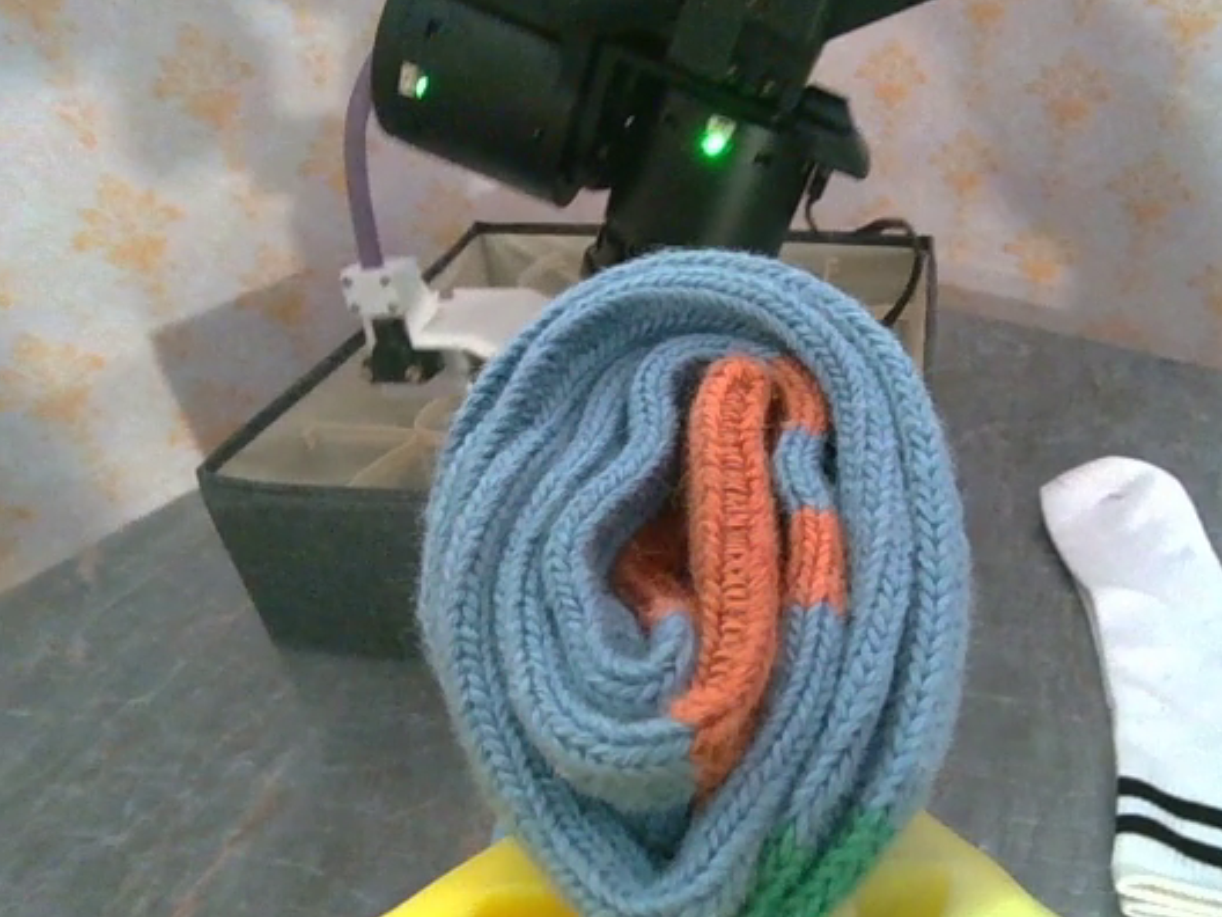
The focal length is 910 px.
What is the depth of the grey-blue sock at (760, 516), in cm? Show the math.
Real size ≈ 4.8 cm
Endpoints: (506, 833), (899, 344)
Apparent size = √((899 - 506)² + (833 - 344)²) = 627 px
Depth = focal length × real size / apparent size = 910 × 4.8 / 627 = 7.0 cm
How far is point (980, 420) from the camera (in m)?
0.604
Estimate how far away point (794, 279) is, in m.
0.077
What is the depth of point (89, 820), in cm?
38.0
